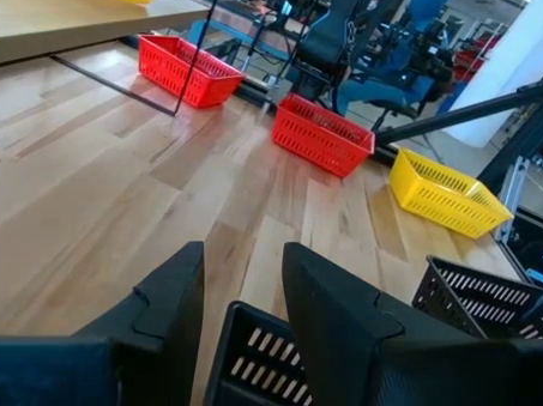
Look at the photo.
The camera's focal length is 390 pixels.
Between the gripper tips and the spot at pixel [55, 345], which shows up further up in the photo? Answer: the gripper tips
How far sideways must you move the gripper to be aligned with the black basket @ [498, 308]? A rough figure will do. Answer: 28 centimetres to the right
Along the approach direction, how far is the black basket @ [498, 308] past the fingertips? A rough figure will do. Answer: 23 centimetres
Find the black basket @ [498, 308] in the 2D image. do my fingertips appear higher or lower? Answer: higher
